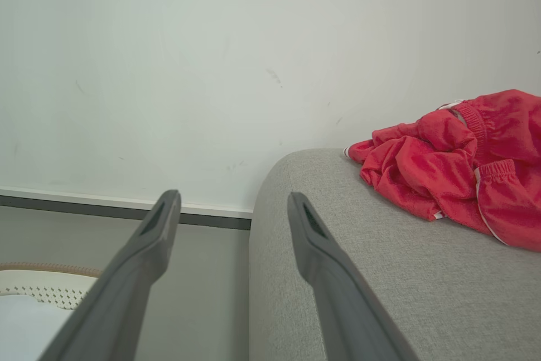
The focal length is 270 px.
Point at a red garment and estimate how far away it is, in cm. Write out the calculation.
Position in the image: (492, 169)
Opposite edges: (462, 223), (502, 92)
Size in pixels = sqrt((502 - 462)^2 + (223 - 92)^2) = 137 px
Physical size: about 15.1 cm
Distance from the camera = focal length * physical size / size in pixels = 270 * 15.1 / 137 = 29.8 cm
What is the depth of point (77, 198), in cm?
75.7
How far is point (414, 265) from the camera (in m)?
0.26
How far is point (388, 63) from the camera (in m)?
0.55
